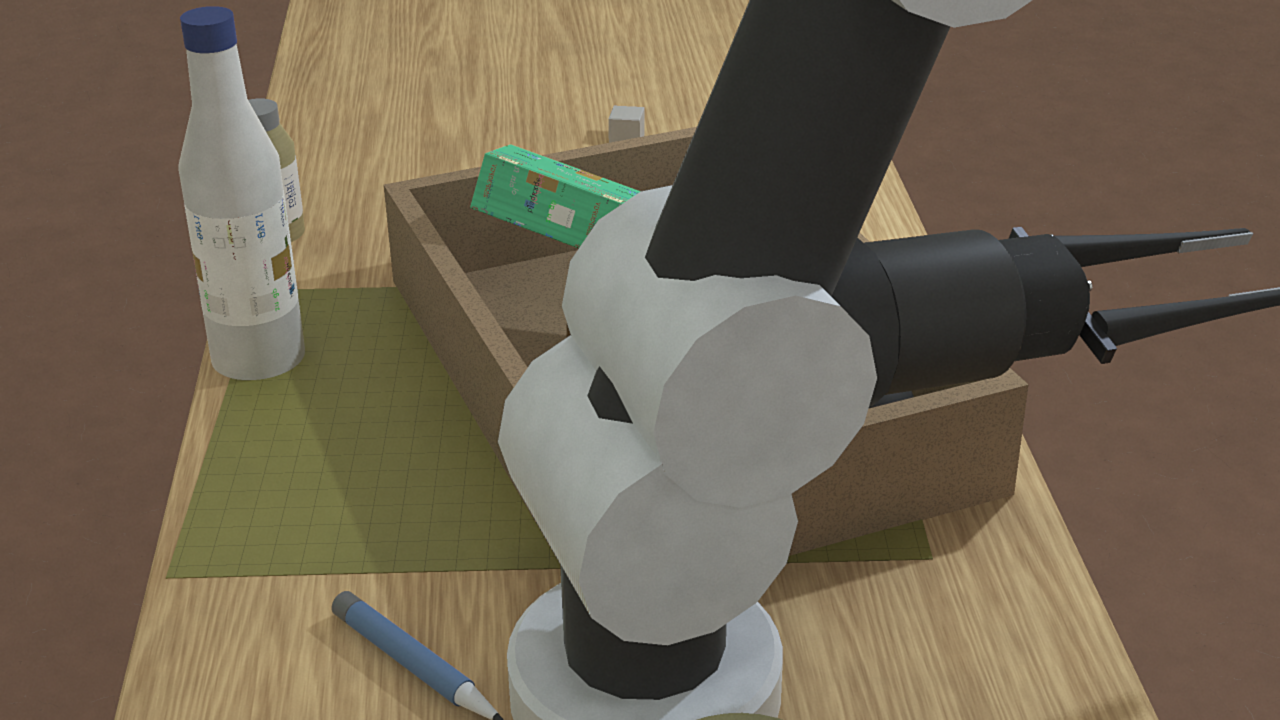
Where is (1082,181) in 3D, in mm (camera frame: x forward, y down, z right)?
(2917, -302, 747)

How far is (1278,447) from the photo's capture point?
2257 millimetres

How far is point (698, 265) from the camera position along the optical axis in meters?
0.70

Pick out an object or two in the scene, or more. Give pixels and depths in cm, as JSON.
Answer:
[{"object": "cube", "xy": [626, 123], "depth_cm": 136.7}, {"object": "bottle", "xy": [236, 212], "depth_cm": 103.1}]

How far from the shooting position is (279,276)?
106.9 centimetres

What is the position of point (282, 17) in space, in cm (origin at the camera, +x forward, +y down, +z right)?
(360.1, -71.4, -74.6)

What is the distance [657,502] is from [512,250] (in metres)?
0.52

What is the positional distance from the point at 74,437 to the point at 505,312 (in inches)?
52.58

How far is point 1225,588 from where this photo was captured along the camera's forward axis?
201.8 cm

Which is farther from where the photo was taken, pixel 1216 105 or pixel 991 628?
pixel 1216 105

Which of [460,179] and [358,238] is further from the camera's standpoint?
[358,238]

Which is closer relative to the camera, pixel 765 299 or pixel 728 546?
pixel 765 299

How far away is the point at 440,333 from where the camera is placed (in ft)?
3.58

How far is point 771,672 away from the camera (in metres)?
0.81

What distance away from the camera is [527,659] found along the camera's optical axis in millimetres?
821

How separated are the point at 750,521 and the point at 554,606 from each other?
0.15 m

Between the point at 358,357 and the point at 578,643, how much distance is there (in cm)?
37.6

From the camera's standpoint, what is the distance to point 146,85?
3.31 meters
